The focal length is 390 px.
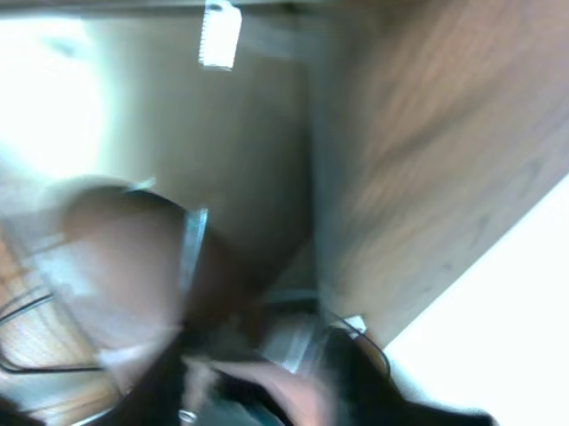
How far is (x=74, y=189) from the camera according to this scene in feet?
0.741

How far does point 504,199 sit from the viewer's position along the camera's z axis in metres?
0.493

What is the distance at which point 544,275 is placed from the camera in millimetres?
577

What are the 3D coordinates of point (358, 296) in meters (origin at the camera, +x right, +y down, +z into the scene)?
(0.116, 0.131, 0.610)

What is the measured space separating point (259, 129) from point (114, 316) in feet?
0.821

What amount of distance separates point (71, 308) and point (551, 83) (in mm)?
450

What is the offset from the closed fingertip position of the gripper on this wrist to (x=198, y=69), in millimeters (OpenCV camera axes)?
(-40, -107, 99)

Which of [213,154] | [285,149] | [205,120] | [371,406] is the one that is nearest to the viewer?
[371,406]

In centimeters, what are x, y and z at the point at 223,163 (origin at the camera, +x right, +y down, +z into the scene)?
(-4.1, -3.3, 25.4)

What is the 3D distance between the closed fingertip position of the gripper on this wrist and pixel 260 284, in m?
0.339

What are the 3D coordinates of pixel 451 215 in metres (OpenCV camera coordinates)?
(0.201, 0.004, 0.472)

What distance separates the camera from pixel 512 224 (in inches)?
23.23

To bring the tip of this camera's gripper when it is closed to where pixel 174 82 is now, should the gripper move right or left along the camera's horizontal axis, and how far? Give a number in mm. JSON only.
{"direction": "left", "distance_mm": 52}

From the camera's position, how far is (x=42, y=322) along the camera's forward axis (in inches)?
13.23

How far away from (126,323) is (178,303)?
58 mm

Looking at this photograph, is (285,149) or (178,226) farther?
(178,226)

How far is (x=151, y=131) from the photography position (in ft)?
0.700

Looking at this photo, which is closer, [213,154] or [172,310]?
[213,154]

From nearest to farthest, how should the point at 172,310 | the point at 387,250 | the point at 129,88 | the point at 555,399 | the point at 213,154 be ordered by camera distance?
the point at 129,88 < the point at 213,154 < the point at 172,310 < the point at 387,250 < the point at 555,399

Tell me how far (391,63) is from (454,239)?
379mm

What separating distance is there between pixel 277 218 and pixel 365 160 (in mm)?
88

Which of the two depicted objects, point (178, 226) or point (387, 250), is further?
point (387, 250)

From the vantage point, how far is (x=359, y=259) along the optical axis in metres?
0.484

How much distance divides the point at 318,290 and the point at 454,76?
12.79 inches

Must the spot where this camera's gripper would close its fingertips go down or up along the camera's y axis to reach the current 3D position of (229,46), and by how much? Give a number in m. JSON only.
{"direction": "up", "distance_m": 0.117}

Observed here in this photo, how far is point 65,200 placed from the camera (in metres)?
0.231

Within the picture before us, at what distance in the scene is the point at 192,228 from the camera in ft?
0.973
